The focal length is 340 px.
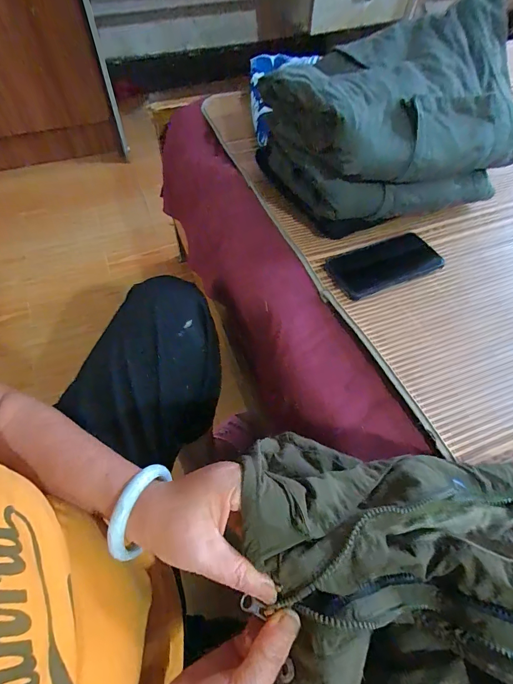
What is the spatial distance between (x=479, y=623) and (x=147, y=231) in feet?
3.98

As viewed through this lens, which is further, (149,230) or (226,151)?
(149,230)

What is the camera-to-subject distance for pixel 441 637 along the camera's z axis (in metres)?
0.26

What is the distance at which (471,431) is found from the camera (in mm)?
377

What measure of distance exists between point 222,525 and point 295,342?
24.3cm

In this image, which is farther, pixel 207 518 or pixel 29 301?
pixel 29 301

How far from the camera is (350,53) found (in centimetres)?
48.6

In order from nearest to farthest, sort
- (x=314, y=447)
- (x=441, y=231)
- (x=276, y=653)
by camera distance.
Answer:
(x=276, y=653), (x=314, y=447), (x=441, y=231)

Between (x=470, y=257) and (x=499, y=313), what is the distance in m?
0.10

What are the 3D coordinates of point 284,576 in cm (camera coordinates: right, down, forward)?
(1.8, 16.0, 22.7)

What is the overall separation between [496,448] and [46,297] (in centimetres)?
116.4

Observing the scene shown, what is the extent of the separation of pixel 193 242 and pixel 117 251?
0.46 m

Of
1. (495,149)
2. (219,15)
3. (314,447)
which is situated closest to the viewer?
(314,447)

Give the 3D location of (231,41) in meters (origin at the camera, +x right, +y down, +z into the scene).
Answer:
(-0.116, -1.324, 1.564)

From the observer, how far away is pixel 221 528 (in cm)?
24.1

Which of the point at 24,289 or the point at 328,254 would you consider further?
the point at 24,289

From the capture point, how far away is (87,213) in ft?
3.93

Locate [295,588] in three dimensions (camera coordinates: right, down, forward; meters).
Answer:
(0.025, 0.166, 0.224)

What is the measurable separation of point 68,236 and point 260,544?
124.2 centimetres

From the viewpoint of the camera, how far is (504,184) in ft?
1.97

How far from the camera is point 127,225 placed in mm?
1181

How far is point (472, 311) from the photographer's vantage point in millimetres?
477

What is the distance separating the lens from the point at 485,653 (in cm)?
24.8
